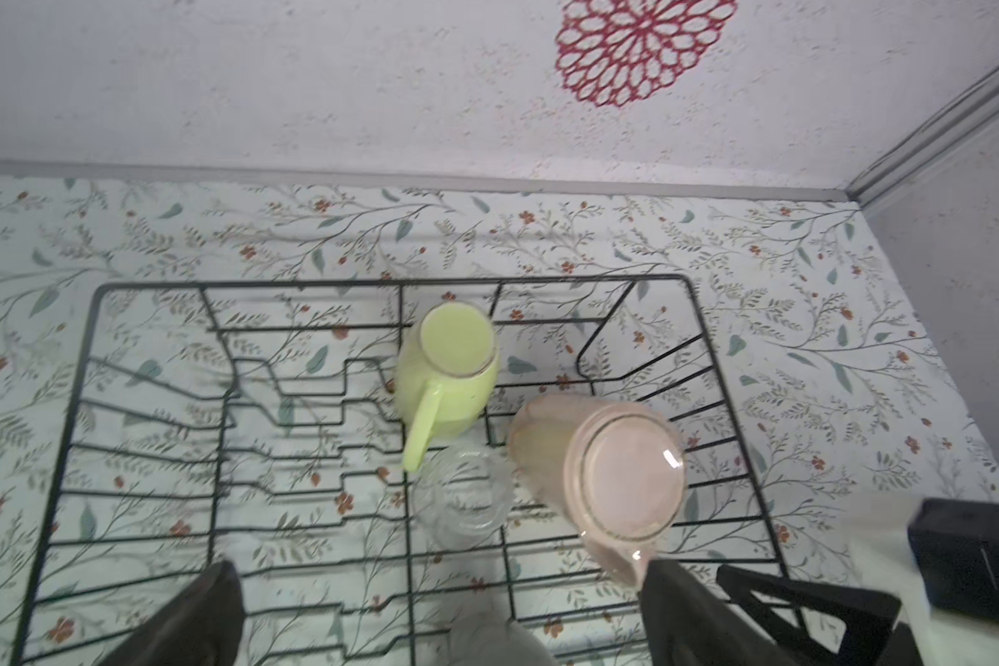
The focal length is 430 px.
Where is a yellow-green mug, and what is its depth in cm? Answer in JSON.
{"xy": [448, 354], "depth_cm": 28.2}
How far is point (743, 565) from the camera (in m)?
0.38
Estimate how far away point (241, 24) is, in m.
0.35
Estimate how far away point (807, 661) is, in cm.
21.6
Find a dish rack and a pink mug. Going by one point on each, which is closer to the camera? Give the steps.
Dish rack: at (232, 442), depth ≈ 36.6 cm
Pink mug: at (596, 455), depth ≈ 25.0 cm
Comparison: 25.0 < 36.6
Closer to the camera: pink mug
